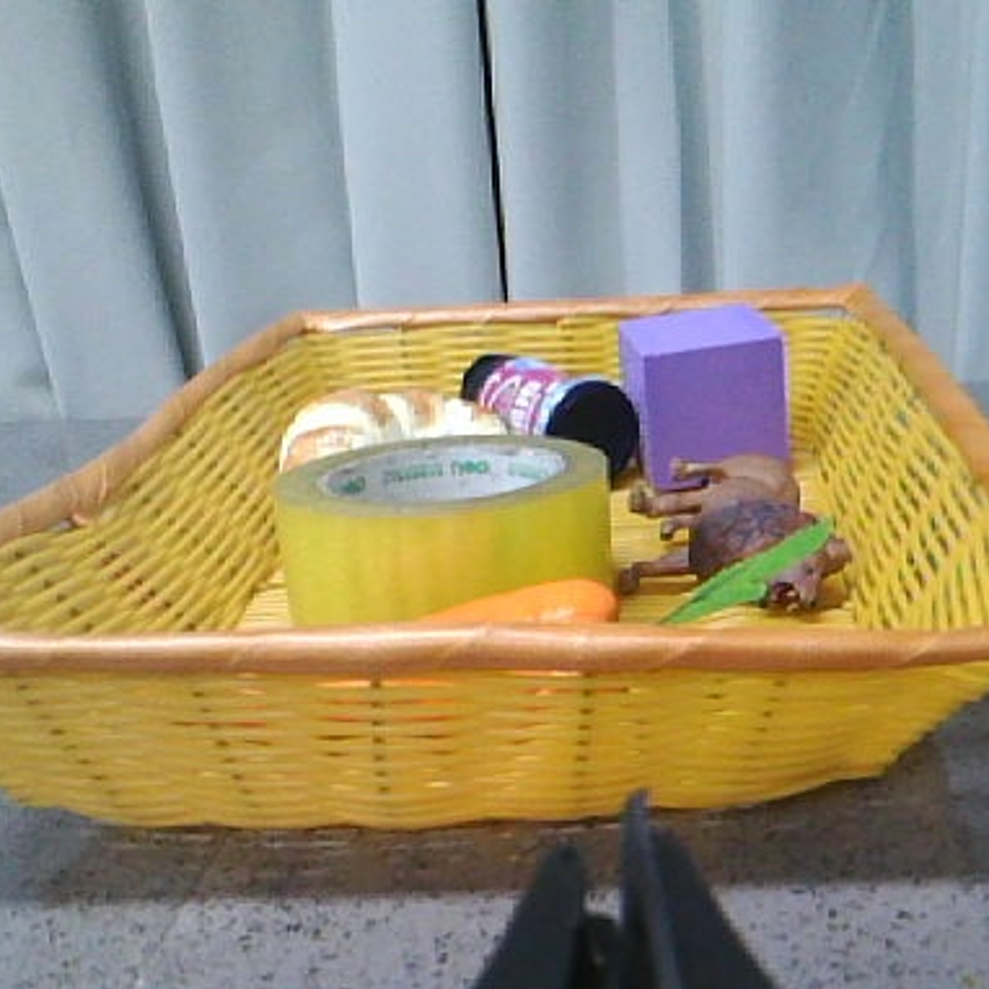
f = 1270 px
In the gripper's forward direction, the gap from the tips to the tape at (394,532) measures 10 inches.
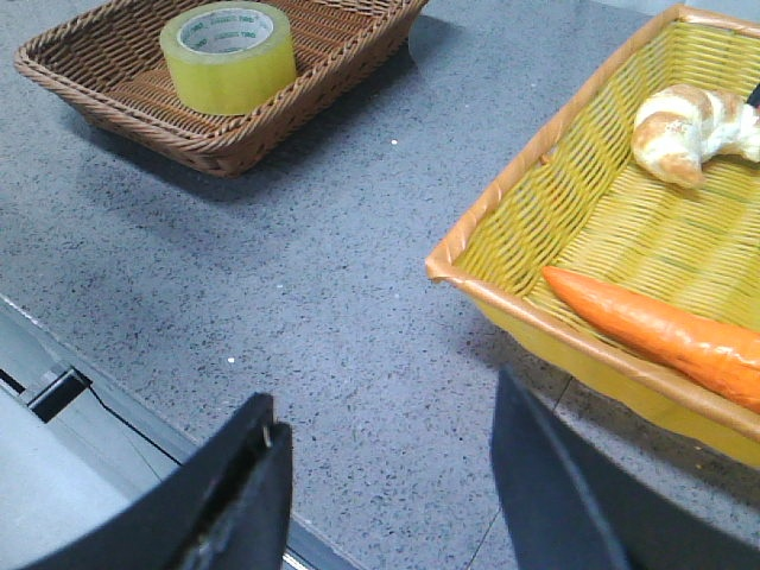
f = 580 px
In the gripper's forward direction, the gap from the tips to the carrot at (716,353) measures 7 inches.
